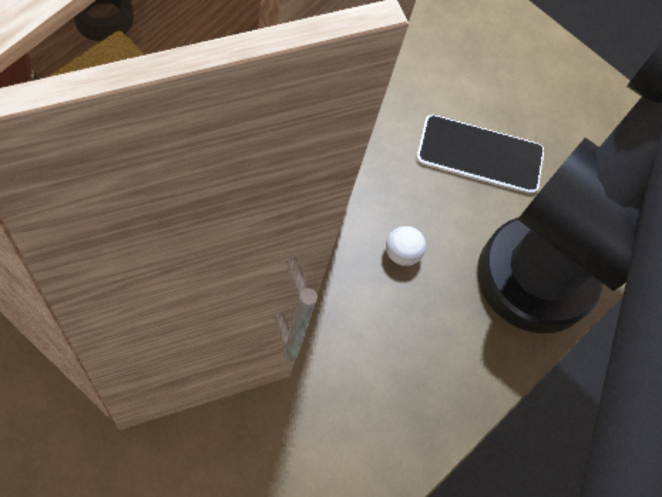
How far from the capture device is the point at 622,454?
0.647 meters

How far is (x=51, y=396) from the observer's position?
783mm

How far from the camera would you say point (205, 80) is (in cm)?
30.2

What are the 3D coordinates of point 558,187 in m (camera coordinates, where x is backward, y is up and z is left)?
(-0.718, 0.054, -0.200)

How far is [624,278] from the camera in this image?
72.3cm

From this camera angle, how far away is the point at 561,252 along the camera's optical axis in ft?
2.537

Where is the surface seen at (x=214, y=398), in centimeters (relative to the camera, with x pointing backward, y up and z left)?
(-79.2, -15.0, 11.8)

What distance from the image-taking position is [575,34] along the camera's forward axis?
6.628 ft

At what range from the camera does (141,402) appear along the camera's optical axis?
709mm

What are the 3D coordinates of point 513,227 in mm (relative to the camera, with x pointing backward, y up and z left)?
(-892, 24, -199)

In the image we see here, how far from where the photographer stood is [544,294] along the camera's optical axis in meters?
0.849

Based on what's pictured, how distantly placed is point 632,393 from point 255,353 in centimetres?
30.6

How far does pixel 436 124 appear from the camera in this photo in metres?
0.967
